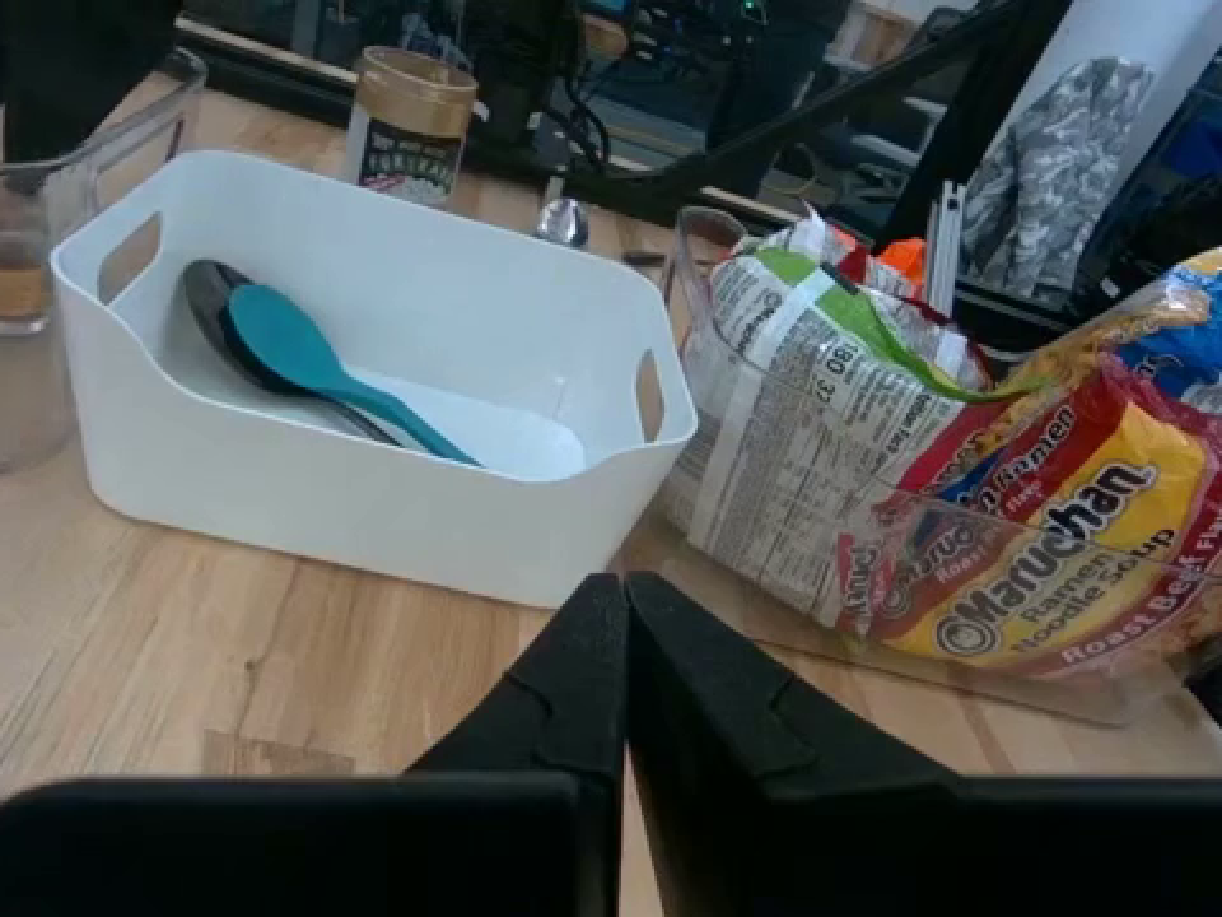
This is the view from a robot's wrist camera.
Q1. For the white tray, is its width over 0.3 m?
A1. nope

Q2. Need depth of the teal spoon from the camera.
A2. 0.345 m

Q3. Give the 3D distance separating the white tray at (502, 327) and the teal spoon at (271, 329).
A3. 0.101 m

